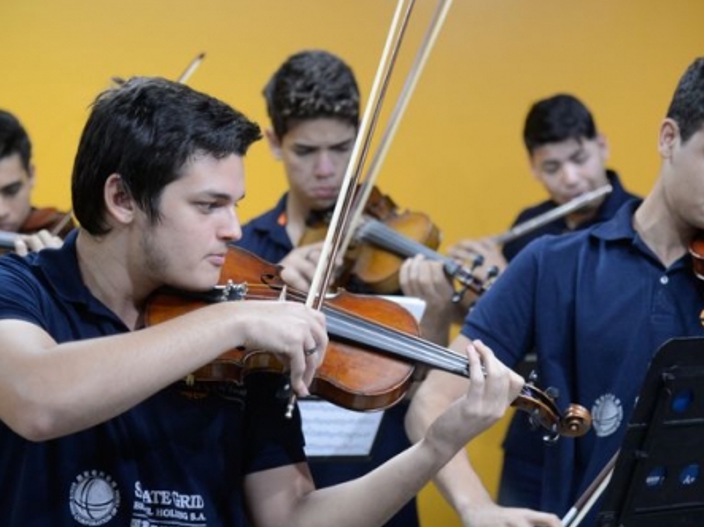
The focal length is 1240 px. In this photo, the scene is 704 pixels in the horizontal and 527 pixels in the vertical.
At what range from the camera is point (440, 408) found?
2.10m

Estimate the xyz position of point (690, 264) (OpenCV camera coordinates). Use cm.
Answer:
(60, 0, 217)

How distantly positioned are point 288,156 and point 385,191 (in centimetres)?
107

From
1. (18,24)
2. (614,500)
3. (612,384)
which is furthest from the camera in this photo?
(18,24)

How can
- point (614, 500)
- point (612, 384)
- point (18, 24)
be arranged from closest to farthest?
1. point (614, 500)
2. point (612, 384)
3. point (18, 24)

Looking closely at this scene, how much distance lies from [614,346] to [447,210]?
1.82m

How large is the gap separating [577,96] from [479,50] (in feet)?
1.19

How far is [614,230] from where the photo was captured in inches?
88.0

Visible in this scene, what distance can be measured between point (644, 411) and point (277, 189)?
2.29 metres

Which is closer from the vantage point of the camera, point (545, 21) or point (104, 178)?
point (104, 178)

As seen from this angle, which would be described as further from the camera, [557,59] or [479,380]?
[557,59]

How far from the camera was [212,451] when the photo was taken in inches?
67.0

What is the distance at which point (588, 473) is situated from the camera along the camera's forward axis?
2.09 meters

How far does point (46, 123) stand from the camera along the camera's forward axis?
11.9 ft

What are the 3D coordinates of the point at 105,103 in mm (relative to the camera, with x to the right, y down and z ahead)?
(-334, -217, 1690)

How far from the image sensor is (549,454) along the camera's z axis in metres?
2.18

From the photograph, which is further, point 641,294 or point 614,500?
point 641,294

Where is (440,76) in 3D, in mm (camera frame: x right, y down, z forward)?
(283, -593, 3928)

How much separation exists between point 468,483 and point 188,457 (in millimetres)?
510

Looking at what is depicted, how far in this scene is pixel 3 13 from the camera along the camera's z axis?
3.57 m

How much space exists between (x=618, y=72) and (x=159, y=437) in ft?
9.09

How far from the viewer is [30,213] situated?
3139 millimetres

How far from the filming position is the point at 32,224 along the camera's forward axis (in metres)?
3.09
